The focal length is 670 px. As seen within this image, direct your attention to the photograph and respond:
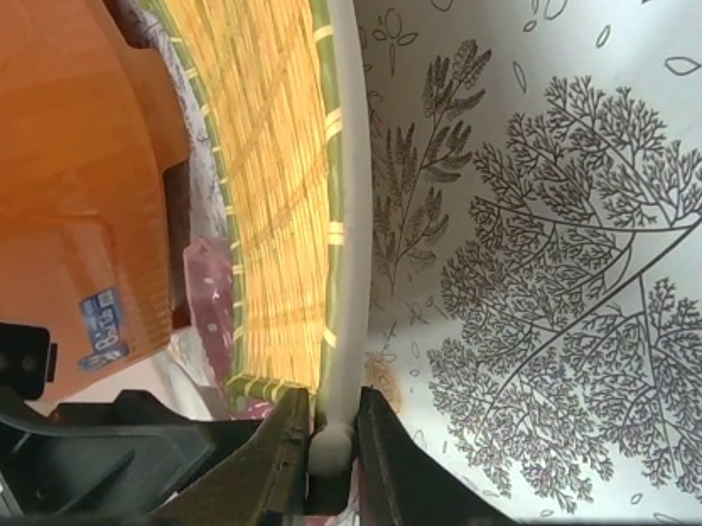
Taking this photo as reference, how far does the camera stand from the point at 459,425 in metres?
0.242

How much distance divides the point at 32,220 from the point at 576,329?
1.067 feet

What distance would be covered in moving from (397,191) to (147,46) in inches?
10.10

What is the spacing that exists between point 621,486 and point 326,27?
0.139 meters

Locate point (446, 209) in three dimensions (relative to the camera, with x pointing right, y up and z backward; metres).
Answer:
(0.029, 0.016, -0.204)

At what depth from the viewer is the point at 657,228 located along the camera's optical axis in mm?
140

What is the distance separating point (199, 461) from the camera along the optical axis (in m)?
0.248

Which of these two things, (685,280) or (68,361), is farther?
(68,361)

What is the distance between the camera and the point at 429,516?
75mm

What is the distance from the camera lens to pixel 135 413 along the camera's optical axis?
36.0 centimetres

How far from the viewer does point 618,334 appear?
0.521 ft

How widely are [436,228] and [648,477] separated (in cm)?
9.4

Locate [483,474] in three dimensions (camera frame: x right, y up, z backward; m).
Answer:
(0.049, -0.078, -0.239)

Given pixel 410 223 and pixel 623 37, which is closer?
pixel 623 37

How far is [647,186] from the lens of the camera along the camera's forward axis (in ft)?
0.455

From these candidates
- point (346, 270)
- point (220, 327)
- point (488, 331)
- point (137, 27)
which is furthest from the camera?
point (220, 327)

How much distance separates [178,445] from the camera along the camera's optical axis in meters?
0.254

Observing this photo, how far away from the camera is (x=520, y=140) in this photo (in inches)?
6.53

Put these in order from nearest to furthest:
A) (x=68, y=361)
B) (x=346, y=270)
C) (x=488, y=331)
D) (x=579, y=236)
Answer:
(x=346, y=270) < (x=579, y=236) < (x=488, y=331) < (x=68, y=361)

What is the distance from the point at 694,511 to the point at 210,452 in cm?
16.6

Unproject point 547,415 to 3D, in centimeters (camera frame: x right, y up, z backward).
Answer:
(5.8, -4.5, -19.4)

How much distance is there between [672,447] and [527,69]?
96 mm

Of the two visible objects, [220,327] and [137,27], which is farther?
[220,327]
